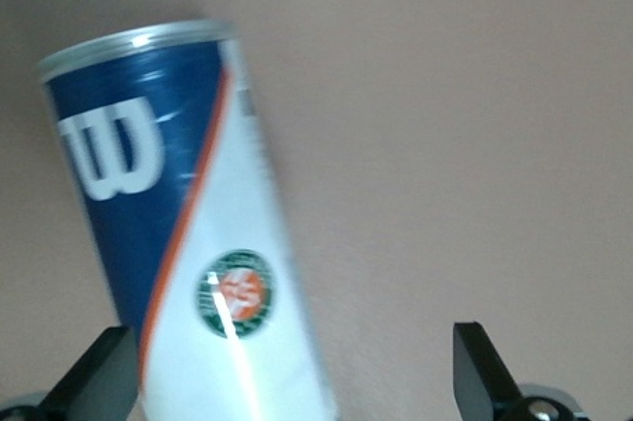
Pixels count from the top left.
Query: sideways offset the can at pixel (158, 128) vs gripper
Give it in centimetres. Roughly is fine. Format: JSON Count left as positive.
Result: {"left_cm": 4}
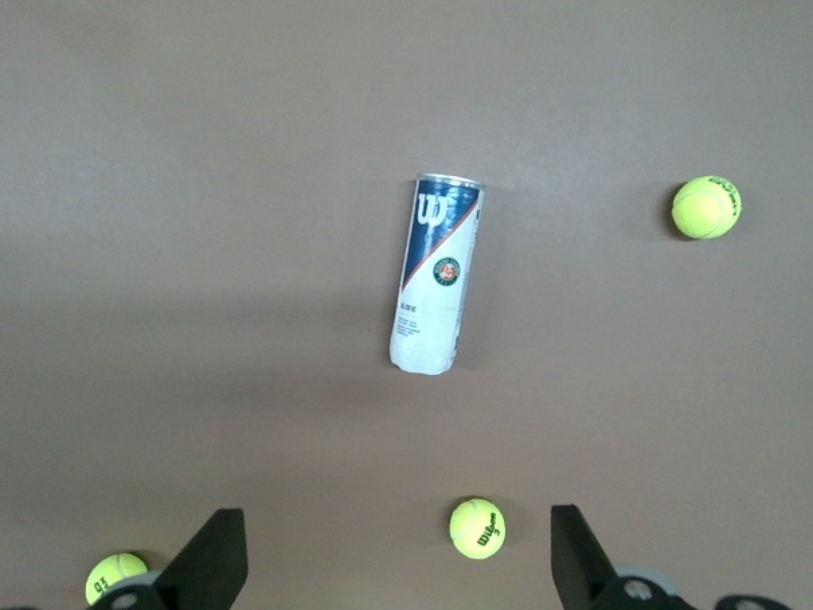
Query: sideways offset the can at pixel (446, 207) vs gripper
Give it in centimetres. Roughly is fine. Format: JSON Count left as positive.
Result: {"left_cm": -3}
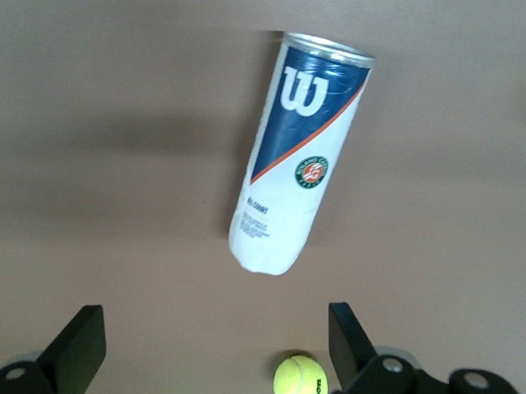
Query: sideways offset the can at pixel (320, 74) vs gripper
Give it in centimetres. Roughly is fine. Format: JSON Use signs: + is left.
Result: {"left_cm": -7}
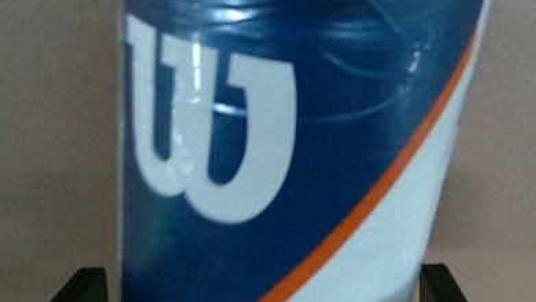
Query: sideways offset the can vs gripper
Give it in centimetres. Roughly is fine. Format: JSON Positive means left.
Result: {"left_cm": -1}
